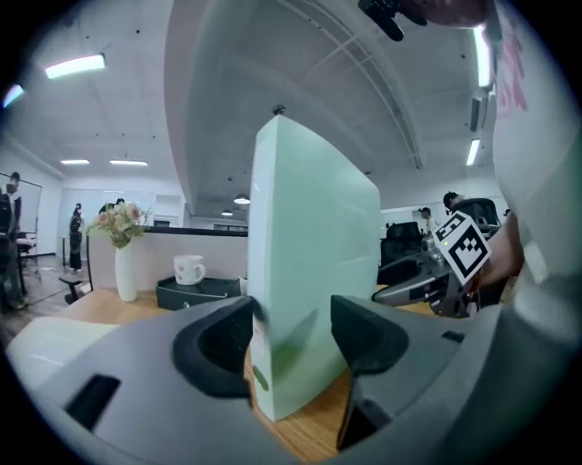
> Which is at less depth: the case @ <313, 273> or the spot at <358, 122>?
case @ <313, 273>
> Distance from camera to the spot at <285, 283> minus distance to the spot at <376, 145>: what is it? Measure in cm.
-281
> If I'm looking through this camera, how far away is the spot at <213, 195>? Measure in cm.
482
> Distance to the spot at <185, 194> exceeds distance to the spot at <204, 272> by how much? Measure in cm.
282
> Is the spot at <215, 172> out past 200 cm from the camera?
yes
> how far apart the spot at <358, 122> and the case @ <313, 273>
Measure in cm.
357
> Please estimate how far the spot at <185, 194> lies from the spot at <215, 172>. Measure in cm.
115
